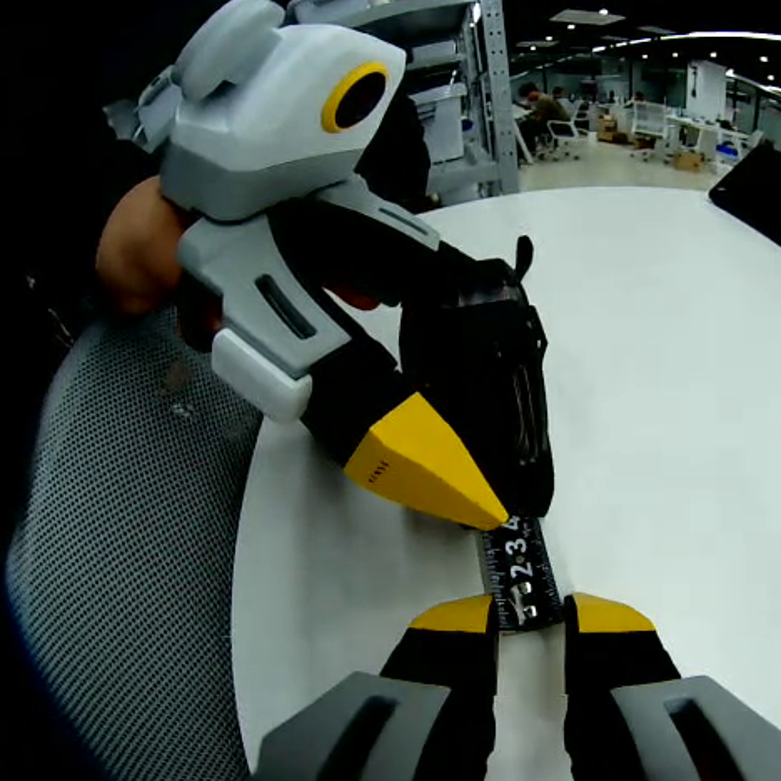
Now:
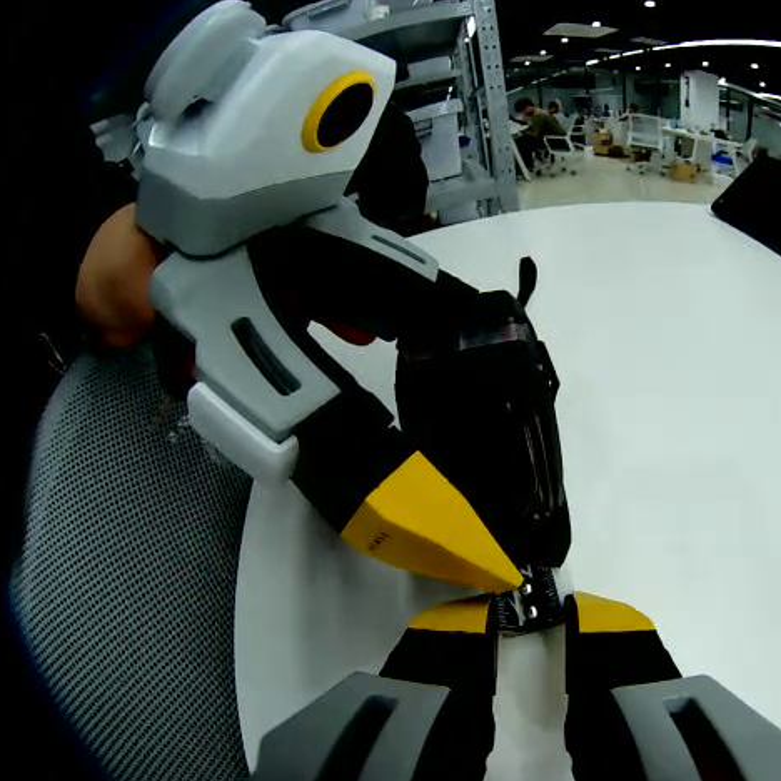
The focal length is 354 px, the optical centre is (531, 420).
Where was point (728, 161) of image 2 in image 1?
[733, 151]
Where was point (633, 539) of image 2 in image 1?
[618, 502]
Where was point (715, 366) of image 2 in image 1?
[704, 344]
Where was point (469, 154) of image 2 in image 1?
[472, 137]
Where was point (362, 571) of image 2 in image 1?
[358, 531]
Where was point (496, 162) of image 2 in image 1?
[498, 145]
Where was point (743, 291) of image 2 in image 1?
[736, 276]
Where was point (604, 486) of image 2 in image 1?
[592, 451]
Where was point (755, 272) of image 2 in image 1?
[749, 259]
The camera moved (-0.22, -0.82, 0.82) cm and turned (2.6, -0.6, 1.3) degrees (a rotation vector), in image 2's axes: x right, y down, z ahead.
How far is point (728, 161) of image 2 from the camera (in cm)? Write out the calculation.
In image 1: (733, 151)
Lens distortion: too large to triangulate
Estimated depth ≈ 260.5 cm
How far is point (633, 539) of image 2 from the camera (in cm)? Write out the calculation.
In image 1: (618, 502)
Lens distortion: too large to triangulate
Estimated depth ≈ 14.0 cm
